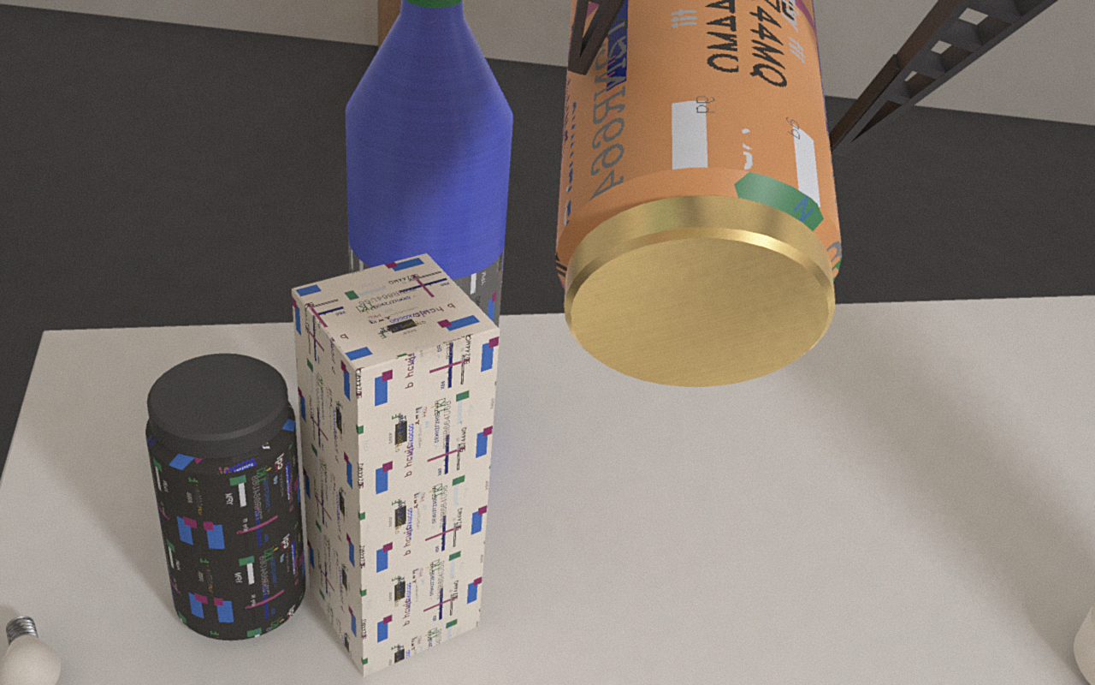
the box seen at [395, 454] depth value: 519 mm
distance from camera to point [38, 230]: 2244 mm
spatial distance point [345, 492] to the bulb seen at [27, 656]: 179 mm
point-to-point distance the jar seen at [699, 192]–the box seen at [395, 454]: 253 mm
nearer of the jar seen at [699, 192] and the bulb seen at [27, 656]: the jar
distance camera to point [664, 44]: 338 mm
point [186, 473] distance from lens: 534 mm
